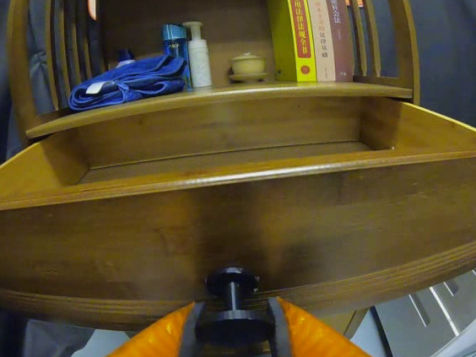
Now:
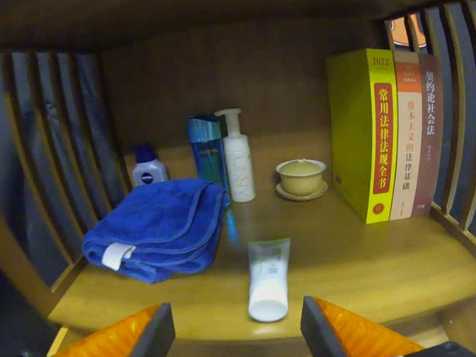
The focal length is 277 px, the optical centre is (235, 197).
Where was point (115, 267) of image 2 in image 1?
[97, 95]
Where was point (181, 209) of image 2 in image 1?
[155, 62]
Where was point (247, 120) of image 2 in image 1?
[207, 32]
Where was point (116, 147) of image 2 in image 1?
[103, 55]
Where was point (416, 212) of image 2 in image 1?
[340, 77]
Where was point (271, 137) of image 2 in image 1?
[225, 44]
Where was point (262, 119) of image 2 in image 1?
[218, 32]
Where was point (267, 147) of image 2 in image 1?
[222, 51]
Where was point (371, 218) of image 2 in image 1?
[301, 76]
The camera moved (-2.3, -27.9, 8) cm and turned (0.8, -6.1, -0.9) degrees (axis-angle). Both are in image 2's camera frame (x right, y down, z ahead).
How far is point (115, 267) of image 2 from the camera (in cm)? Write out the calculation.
Same point in image 1: (97, 95)
Lens distortion: too large to triangulate
Estimated depth ≈ 30.0 cm
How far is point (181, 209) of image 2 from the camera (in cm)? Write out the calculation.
Same point in image 1: (155, 62)
Lens distortion: too large to triangulate
Estimated depth ≈ 34.7 cm
